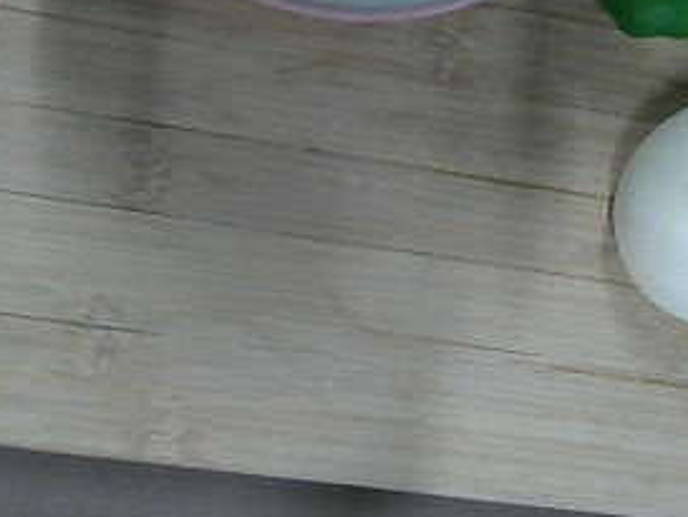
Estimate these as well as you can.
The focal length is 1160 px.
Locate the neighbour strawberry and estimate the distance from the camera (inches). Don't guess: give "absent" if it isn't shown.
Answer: absent
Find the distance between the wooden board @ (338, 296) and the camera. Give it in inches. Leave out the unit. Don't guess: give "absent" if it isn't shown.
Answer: 12.1
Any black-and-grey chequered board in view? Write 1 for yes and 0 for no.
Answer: 0
